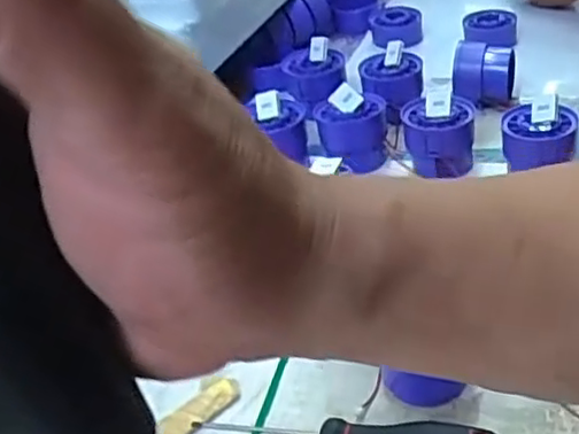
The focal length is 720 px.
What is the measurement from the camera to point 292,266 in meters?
0.170

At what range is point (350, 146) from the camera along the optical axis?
1.842 ft

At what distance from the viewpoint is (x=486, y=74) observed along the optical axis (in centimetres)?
60.6

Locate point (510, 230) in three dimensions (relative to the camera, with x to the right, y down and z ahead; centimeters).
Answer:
(6.7, 0.4, 20.9)

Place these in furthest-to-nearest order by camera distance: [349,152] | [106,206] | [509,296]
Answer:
[349,152], [509,296], [106,206]

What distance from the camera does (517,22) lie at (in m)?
0.724

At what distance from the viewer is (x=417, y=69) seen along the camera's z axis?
611 mm

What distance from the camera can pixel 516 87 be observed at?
0.644 m

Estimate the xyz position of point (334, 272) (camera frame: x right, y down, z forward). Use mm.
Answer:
(12, 14, 177)

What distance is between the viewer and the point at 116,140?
0.421 feet

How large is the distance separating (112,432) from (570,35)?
2.245 feet

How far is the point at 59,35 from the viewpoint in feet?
0.385

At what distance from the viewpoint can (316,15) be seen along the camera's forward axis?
2.584 ft

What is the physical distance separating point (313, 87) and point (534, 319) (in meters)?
0.453

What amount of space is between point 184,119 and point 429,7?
80.3 centimetres

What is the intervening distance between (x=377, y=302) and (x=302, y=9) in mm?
634

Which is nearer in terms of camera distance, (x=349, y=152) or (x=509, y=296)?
(x=509, y=296)

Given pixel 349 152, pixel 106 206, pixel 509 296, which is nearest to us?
pixel 106 206

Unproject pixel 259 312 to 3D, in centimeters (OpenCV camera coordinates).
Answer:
(-0.6, 2.3, 17.3)

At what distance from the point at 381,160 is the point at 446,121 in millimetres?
74

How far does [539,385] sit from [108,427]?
142 millimetres

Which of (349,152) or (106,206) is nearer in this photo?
(106,206)
